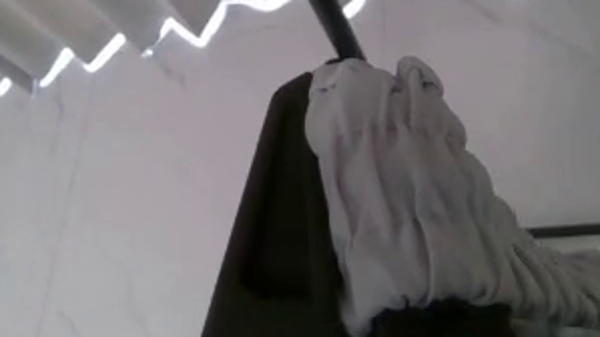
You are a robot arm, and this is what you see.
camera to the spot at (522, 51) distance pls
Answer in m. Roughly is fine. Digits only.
1.3
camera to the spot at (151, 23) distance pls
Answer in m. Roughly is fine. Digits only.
1.6
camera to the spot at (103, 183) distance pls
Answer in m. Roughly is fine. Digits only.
1.6
